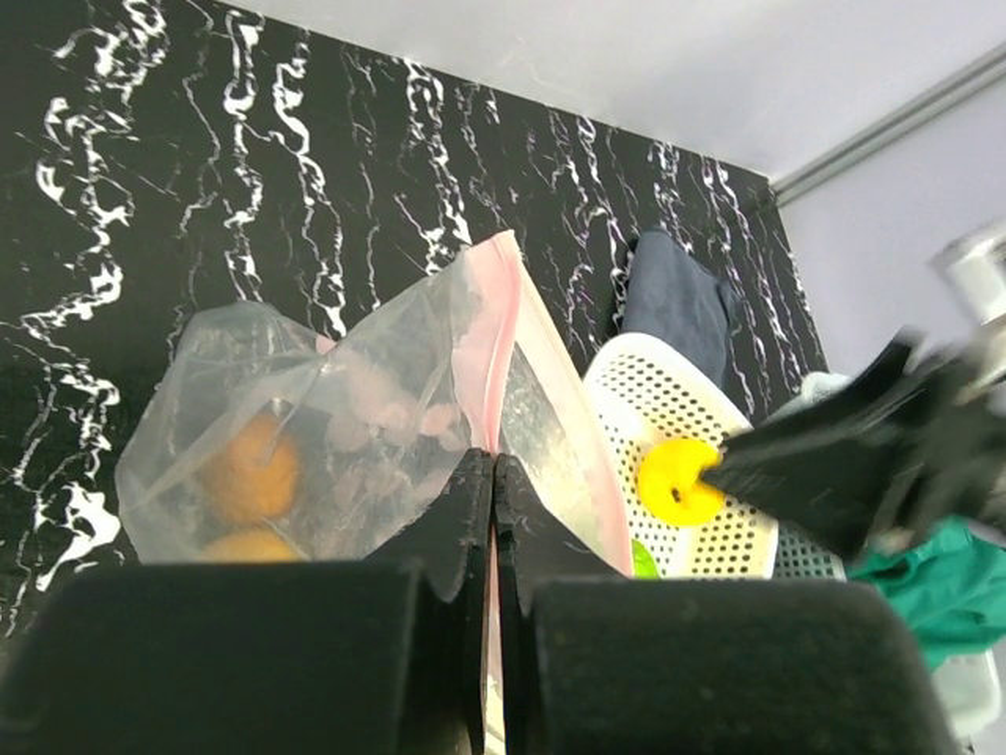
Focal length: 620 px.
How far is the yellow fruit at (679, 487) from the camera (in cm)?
56.4
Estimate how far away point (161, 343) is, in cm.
39.8
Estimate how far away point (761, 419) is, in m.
0.739
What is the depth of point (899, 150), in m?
0.835
